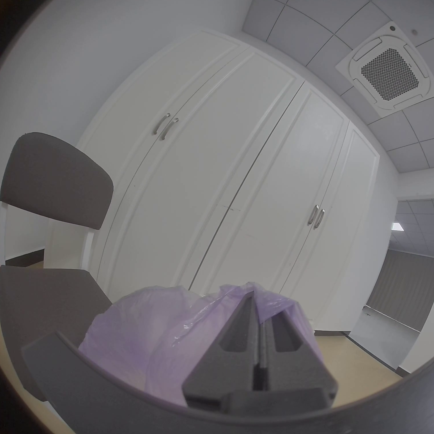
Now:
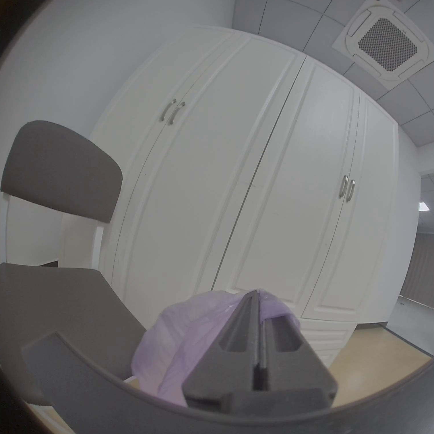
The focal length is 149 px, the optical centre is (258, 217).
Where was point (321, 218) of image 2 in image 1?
[288, 240]
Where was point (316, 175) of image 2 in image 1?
[289, 203]
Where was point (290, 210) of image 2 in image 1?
[261, 232]
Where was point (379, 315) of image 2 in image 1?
[341, 324]
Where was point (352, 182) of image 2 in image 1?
[322, 211]
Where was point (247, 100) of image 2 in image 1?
[237, 124]
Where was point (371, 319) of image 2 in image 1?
[333, 328]
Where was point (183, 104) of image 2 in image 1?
[176, 119]
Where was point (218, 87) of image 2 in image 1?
[212, 105]
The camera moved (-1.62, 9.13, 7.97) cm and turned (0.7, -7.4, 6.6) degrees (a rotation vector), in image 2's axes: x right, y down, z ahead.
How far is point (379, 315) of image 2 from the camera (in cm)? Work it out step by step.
Match in image 1: (341, 324)
Lens distortion: too large to triangulate
Depth by eye: about 140.2 cm
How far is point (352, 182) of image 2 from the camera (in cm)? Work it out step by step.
Match in image 1: (322, 211)
Lens distortion: too large to triangulate
Depth by eye: about 59.9 cm
